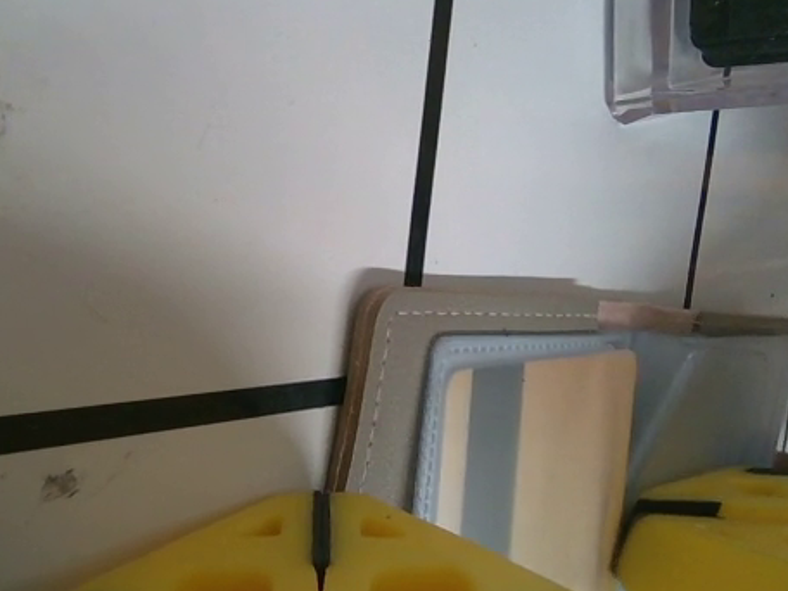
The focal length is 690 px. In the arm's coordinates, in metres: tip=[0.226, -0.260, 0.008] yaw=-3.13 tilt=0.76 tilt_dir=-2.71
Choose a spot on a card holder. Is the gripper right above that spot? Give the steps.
Card holder: pixel (387, 396)
Going straight down, the gripper lands at: (311, 521)
Error right in the image ≈ 0.010 m
Error up in the image ≈ 0.017 m
Image right, in the arm's axes = (cos(yaw), sin(yaw)) = (cos(-3.13), sin(-3.13)) = (-1.000, -0.012)
Image up, in the arm's axes = (-sin(yaw), cos(yaw)) = (0.012, -1.000)
Move = error right × image right + error up × image up = 0.010 × (-1.000, -0.012) + 0.017 × (0.012, -1.000) = (-0.010, -0.017) m
Goal = tip + move = (0.226, -0.260) + (-0.010, -0.017) = (0.216, -0.277) m
Length of the move = √((-0.010)² + (-0.017)²) = 0.01972 m
Lined up (within 0.02 m)? 0.01972 < 0.02, so yes
